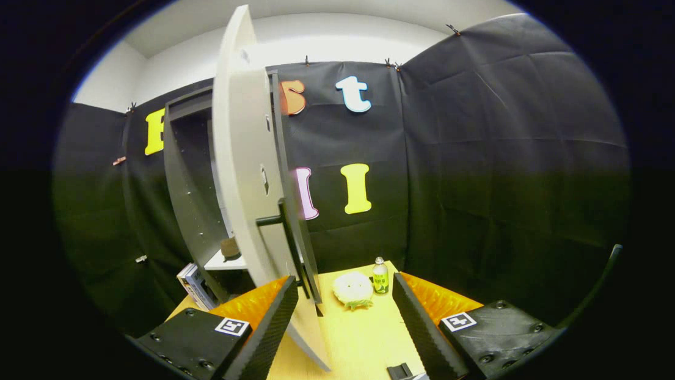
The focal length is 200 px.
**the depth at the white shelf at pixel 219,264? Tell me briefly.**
0.527 metres from the camera.

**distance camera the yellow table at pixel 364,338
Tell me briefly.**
0.462 metres, roughly.

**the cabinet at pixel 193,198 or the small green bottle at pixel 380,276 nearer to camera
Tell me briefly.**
That's the cabinet.

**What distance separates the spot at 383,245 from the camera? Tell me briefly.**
1.164 metres or so.

